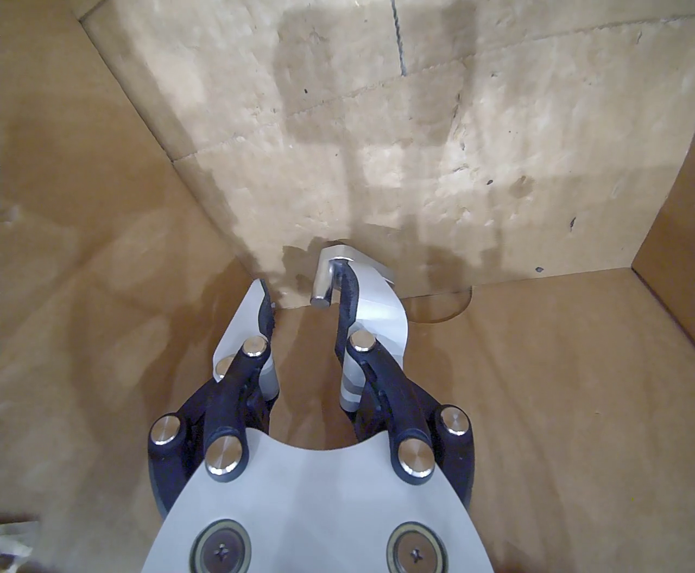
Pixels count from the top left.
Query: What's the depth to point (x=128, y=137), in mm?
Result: 102 mm.
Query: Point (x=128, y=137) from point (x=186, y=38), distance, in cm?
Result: 4.5 cm.
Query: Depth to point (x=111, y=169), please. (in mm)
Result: 95 mm.
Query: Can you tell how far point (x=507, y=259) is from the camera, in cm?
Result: 13.8 cm.
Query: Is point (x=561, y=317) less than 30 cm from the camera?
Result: Yes.
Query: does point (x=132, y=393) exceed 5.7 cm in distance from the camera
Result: Yes.
